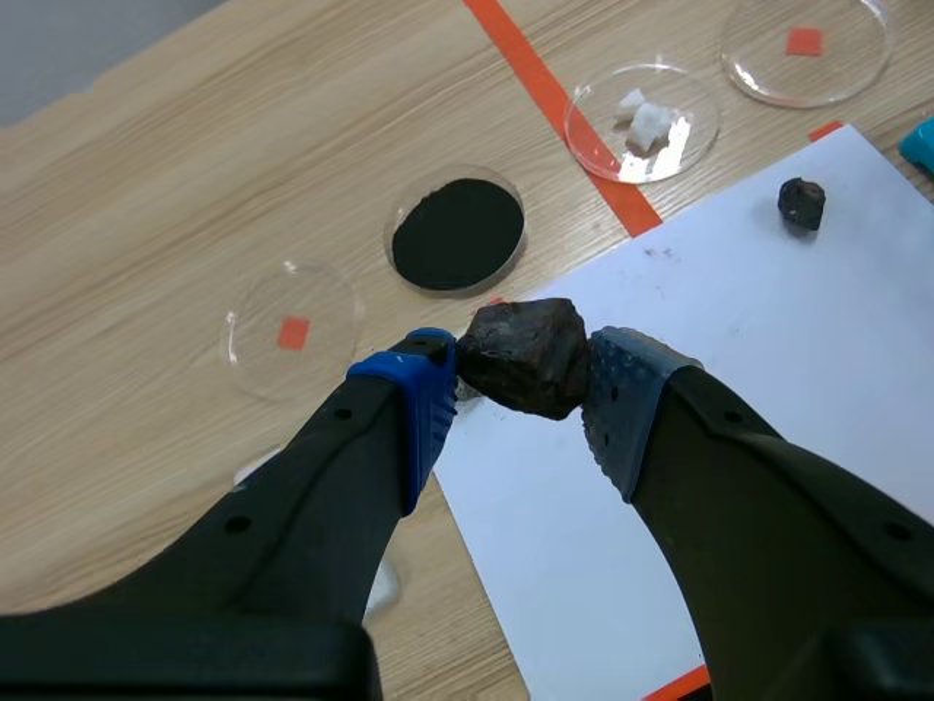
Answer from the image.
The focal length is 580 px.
breadth of the dark lumpy mineral chunk near (523,351) ... 3.2 centimeters
Distance (the white paper near (815,327), the dark lumpy mineral chunk near (523,351)) ... 22.7 centimeters
distant one of the white paper, the dark lumpy mineral chunk near (523,351) ... the white paper
